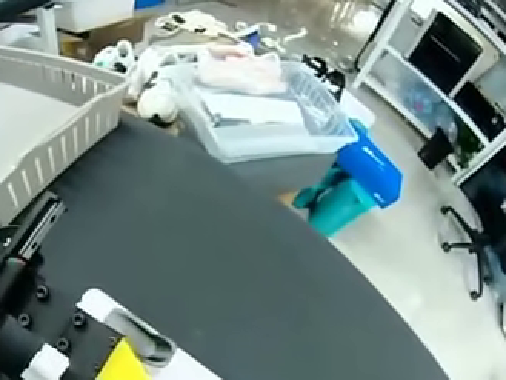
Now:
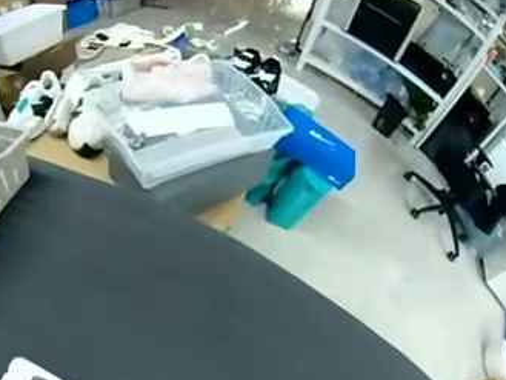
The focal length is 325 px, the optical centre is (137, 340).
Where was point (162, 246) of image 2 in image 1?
[244, 213]
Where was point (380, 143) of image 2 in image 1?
[423, 173]
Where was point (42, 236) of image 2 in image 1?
[128, 180]
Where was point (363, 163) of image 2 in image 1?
[406, 189]
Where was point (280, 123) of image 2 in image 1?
[347, 131]
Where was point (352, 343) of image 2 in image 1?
[398, 339]
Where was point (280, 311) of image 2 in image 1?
[342, 294]
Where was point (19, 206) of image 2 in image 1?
[104, 150]
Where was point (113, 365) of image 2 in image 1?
[189, 313]
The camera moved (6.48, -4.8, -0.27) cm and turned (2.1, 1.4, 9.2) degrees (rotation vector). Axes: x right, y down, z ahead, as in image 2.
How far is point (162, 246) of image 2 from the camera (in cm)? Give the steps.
Match in image 1: (244, 213)
Lens distortion: too large to triangulate
Estimated depth: about 36.1 cm
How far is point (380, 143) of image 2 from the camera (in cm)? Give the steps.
Match in image 1: (423, 173)
Lens distortion: too large to triangulate
Estimated depth: about 152.3 cm
